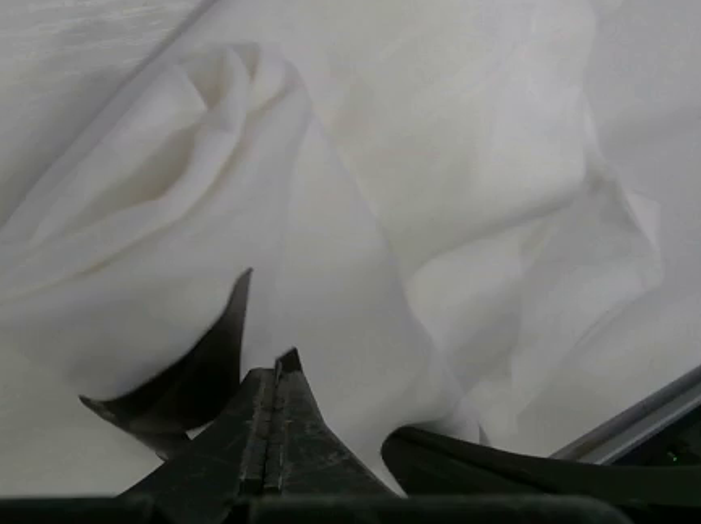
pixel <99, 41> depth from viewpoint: 14.5 cm
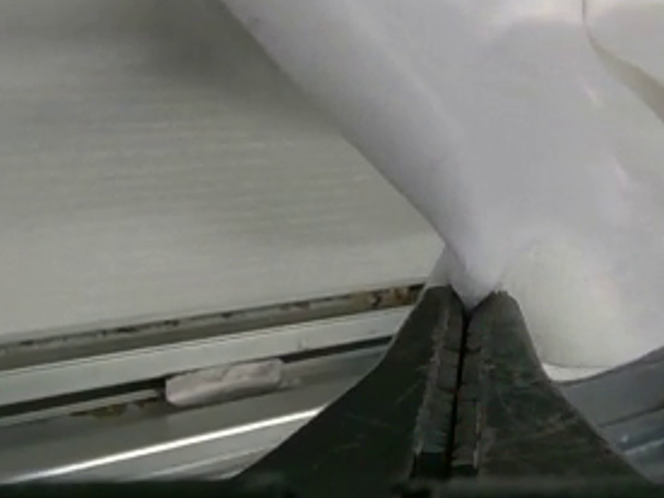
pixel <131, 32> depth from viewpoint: 18.2 cm
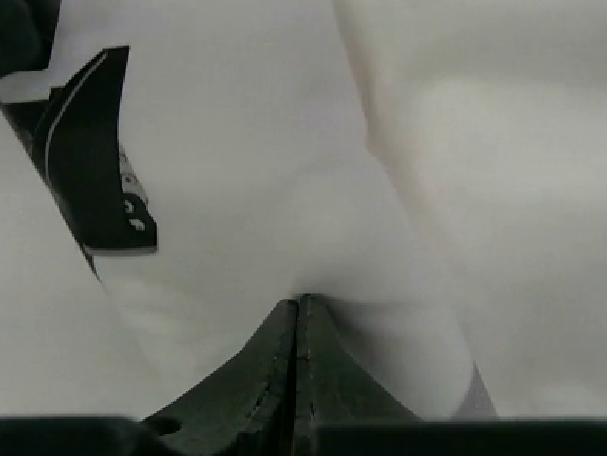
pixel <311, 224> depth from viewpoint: 16.0 cm
